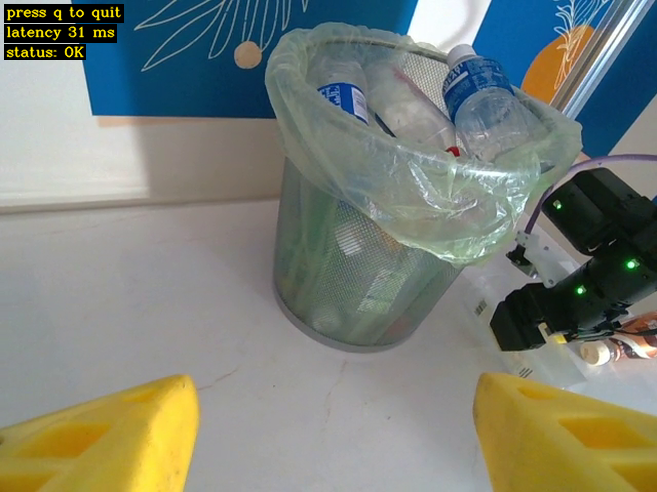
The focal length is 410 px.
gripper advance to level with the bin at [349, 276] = 26.6 cm
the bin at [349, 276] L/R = Right
